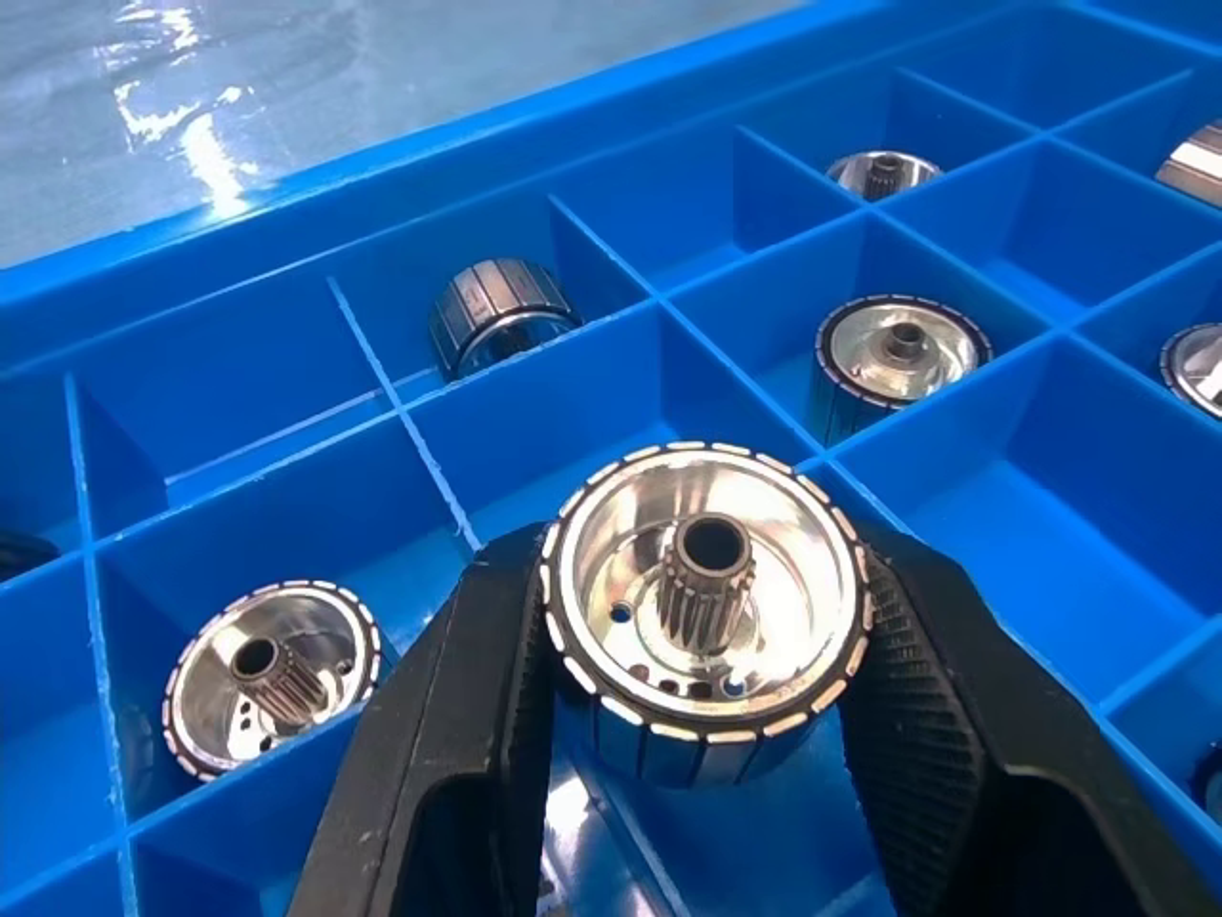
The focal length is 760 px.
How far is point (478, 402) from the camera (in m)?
0.140
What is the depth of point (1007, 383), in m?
0.142
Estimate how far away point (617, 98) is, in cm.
16.5
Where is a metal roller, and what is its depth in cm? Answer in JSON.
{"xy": [707, 583], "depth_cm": 7.7}
